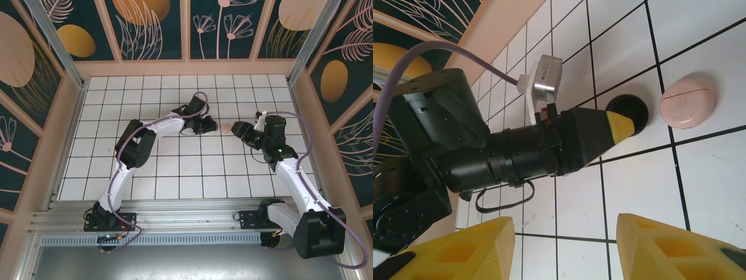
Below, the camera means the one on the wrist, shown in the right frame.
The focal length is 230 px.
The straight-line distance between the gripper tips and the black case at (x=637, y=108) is 204 mm.
